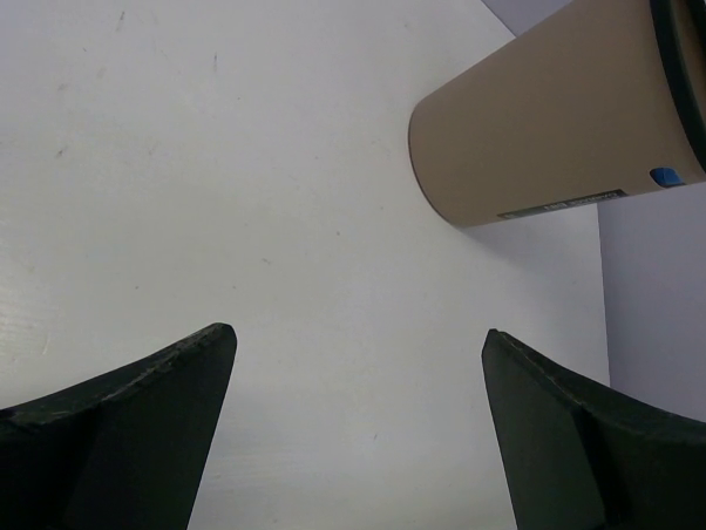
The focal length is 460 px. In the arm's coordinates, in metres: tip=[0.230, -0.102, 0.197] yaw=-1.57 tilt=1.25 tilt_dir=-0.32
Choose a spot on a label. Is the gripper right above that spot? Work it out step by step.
Label: at (616, 194)
Spot straight below the gripper: (151, 362)
Gap right in the image ≈ 0.305 m
Gap up in the image ≈ 0.155 m
Image right, in the arm's axes = (cos(yaw), sin(yaw)) = (cos(-1.57), sin(-1.57)) = (0.001, -1.000)
Image up, in the arm's axes = (-sin(yaw), cos(yaw)) = (1.000, 0.001)
Move = gap right × image right + gap up × image up = 0.305 × (0.001, -1.000) + 0.155 × (1.000, 0.001) = (0.155, -0.305) m
Goal = tip + move = (0.230, -0.102) + (0.155, -0.305) = (0.385, -0.407) m
Distance to move = √(0.155² + (-0.305)²) = 0.342 m
Lined up (within 0.02 m)? 0.342 ≥ 0.02, so no
